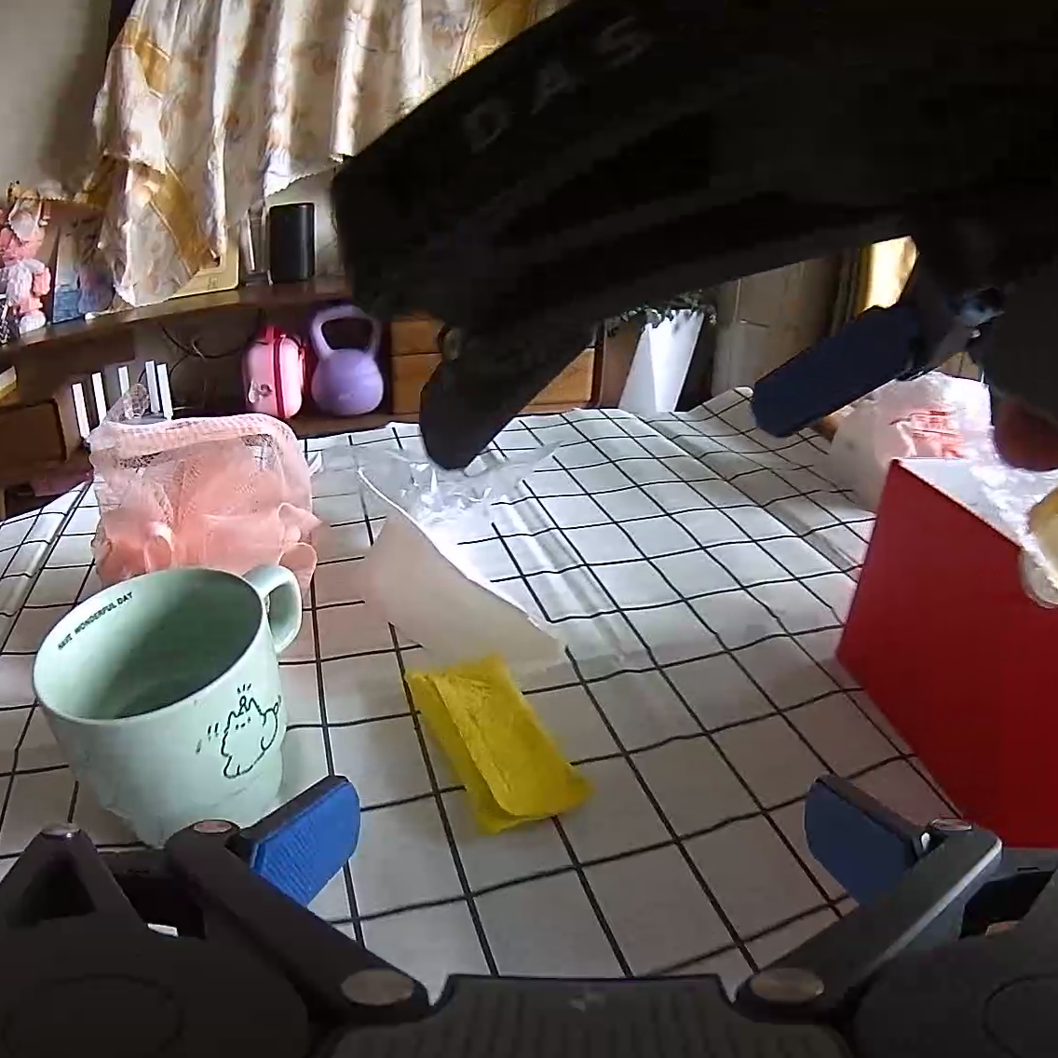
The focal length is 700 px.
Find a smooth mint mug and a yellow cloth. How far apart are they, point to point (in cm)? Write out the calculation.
Smooth mint mug: at (158, 682), depth ≈ 22.8 cm
Yellow cloth: at (509, 766), depth ≈ 23.7 cm
Difference in the image plane ≈ 13.8 cm
Depth difference = 23.7 − 22.8 = 0.9 cm
Distance = √(difference in the image plane² + depth difference²) = √(13.8² + 0.9²) = 13.8 cm
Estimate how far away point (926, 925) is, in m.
0.065
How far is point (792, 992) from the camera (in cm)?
5.5
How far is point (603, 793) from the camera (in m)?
0.248
